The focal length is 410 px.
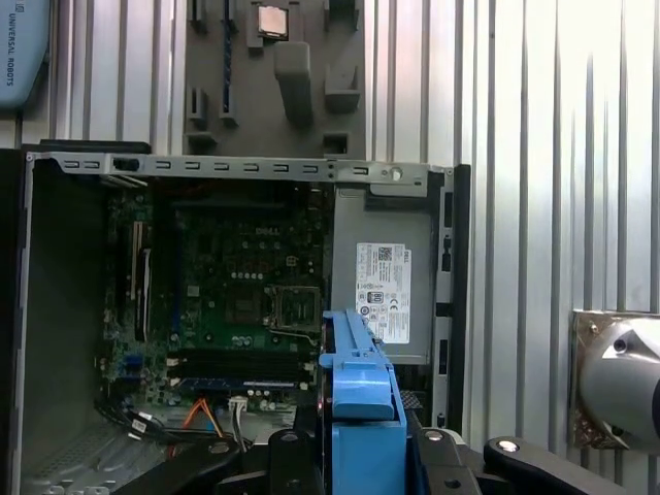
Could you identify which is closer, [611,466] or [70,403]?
[70,403]

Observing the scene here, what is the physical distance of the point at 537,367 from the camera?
0.481 metres

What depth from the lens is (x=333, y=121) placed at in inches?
18.64

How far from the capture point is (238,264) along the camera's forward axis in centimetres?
45.8

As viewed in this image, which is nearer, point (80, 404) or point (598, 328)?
point (80, 404)

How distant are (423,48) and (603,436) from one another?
19.59 inches

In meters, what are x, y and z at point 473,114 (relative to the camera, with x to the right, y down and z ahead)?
(0.174, -0.163, 0.485)

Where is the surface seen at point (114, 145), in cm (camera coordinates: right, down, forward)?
(-17.6, -8.8, 33.7)

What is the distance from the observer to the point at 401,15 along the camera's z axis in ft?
1.596

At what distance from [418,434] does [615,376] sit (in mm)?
423

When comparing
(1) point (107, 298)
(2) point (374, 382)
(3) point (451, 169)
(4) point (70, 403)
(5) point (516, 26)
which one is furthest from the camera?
(5) point (516, 26)

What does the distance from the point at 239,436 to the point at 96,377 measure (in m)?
0.176

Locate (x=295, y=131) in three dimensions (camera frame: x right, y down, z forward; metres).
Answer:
(-0.037, -0.139, 0.472)

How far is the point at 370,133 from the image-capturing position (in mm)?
483

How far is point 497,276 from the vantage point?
1.582 ft

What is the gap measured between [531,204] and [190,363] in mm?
433

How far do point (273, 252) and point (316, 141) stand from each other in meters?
0.136

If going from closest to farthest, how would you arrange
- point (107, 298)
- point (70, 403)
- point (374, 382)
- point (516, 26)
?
point (374, 382)
point (70, 403)
point (107, 298)
point (516, 26)

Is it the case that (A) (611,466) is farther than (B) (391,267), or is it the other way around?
(A) (611,466)

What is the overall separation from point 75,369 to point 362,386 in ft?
1.269

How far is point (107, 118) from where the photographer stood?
1.575 feet

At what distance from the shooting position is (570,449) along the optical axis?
481 millimetres

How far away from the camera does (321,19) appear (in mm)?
474
